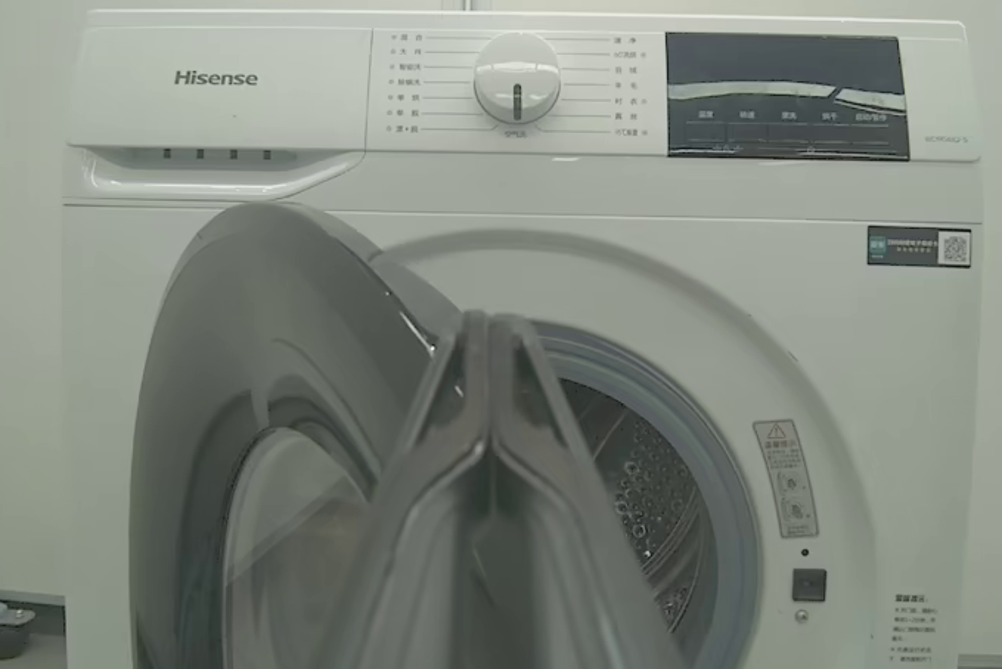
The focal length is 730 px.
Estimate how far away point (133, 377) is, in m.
0.447
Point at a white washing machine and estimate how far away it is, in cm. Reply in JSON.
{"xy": [682, 185], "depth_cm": 43.4}
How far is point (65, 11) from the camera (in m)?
0.986
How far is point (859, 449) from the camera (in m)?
0.437
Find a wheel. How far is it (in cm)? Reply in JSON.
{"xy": [6, 638], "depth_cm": 107.3}
